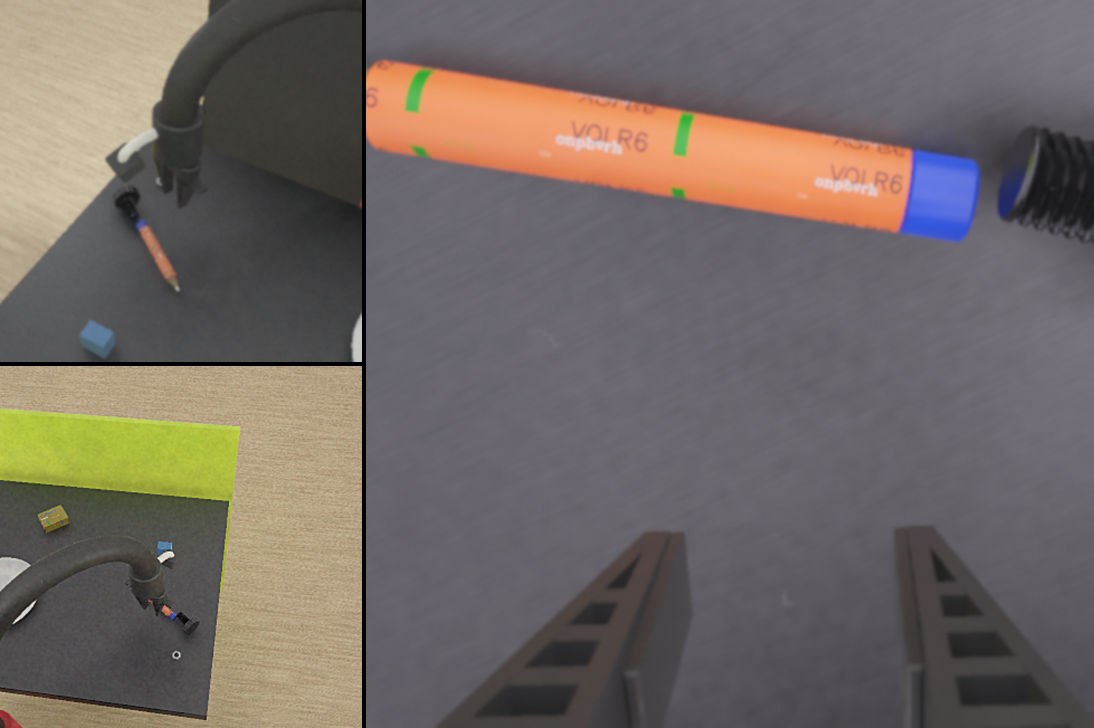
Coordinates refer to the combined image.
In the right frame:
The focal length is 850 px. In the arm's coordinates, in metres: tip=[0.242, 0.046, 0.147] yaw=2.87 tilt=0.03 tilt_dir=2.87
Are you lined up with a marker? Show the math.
Marker: pixel (660, 151)
Where the gripper would land: (802, 379)
Error right in the image: about -0.025 m
Error up in the image: about 0.056 m
Image right, in the arm's axes = (cos(yaw), sin(yaw)) = (cos(2.87), sin(2.87)) = (-0.963, 0.268)
Image up, in the arm's axes = (-sin(yaw), cos(yaw)) = (-0.268, -0.963)
Move = error right * image right + error up * image up = -0.025 * (-0.963, 0.268) + 0.056 * (-0.268, -0.963) = (0.009, -0.061) m
Goal = tip + move = (0.242, 0.046) + (0.009, -0.061) = (0.251, -0.015) m
Length of the move = sqrt(0.009^2 + (-0.061)^2) = 0.062 m
Lined up (within 0.02 m)? 0.062 >= 0.02, so no
